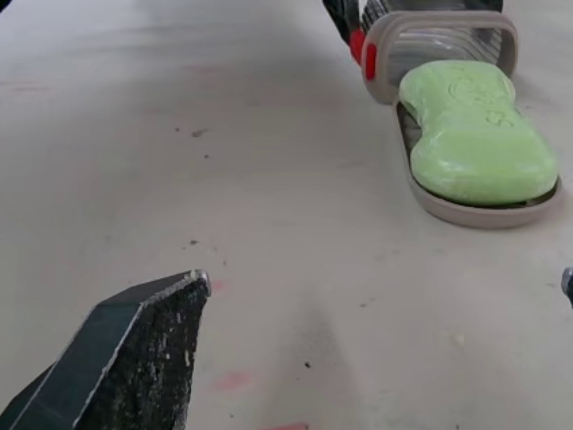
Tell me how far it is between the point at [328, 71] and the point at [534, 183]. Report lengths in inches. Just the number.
6.1
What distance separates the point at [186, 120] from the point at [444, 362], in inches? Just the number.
6.9
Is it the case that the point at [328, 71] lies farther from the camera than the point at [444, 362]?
yes
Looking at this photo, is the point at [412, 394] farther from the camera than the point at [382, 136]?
no
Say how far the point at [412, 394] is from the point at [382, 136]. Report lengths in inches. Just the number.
5.5
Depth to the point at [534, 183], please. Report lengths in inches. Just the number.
7.1
